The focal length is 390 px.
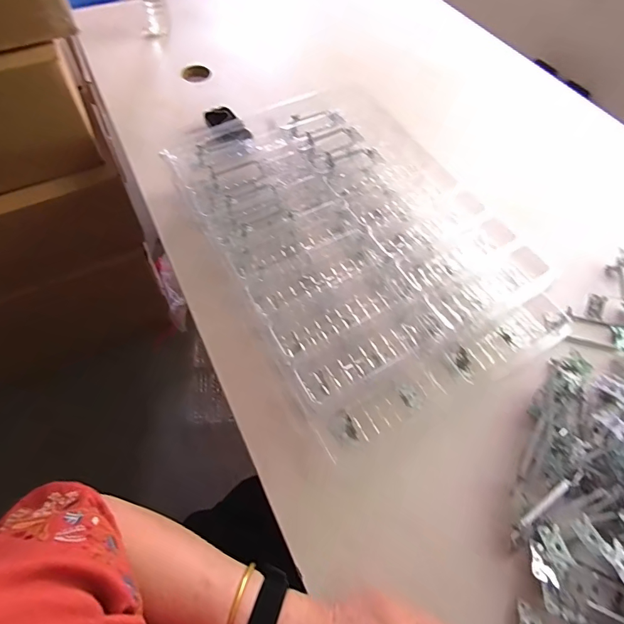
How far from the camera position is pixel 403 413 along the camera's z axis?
0.44 metres

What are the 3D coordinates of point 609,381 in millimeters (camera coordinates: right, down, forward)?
(336, 73, 486)

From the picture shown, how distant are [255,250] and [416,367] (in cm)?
23.1

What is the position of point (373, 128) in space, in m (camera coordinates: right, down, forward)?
(0.097, -0.298, 0.602)

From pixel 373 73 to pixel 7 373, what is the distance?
1.35 meters

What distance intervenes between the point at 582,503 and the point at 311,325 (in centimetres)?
32.7

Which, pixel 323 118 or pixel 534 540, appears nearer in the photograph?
pixel 534 540

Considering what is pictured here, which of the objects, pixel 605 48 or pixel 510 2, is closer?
pixel 605 48

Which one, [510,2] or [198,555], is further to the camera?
[510,2]

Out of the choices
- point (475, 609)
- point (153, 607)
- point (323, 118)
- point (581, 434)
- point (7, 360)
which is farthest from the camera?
point (7, 360)

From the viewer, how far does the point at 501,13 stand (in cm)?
162.1

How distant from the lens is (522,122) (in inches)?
33.07

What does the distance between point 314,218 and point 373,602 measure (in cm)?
40.0

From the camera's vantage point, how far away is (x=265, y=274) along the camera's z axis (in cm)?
46.6

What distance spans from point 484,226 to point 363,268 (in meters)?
0.17

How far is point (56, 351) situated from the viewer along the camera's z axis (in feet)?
4.01

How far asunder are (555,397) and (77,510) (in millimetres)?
509

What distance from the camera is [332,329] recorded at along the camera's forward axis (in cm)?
44.4

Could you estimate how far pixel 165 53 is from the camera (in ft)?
2.44

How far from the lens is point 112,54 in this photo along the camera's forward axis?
71.6 centimetres

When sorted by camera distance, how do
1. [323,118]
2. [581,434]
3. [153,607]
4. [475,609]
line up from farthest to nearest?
[323,118]
[581,434]
[475,609]
[153,607]

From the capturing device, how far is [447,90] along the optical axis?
88.9 centimetres

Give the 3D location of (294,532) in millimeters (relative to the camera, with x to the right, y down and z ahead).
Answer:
(-20, 214, 418)
